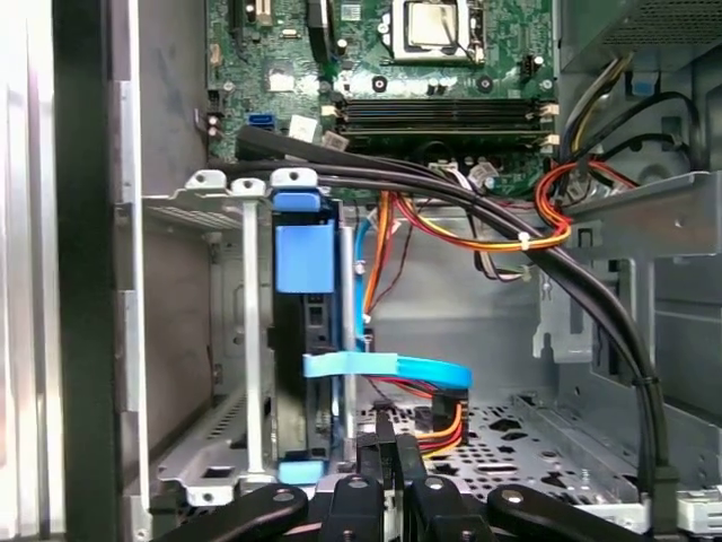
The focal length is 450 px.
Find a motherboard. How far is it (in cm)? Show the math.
Pixel: (426, 81)
Edges: (209, 98), (553, 98)
Size in pixels = 553 - 209 = 344 px
True size ≈ 24.1 cm
Depth = focal length × true size / size in pixels = 450 × 24.1 / 344 = 31.5 cm
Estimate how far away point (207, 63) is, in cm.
31.3
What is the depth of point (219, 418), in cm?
25.3
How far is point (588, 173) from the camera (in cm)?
30.3
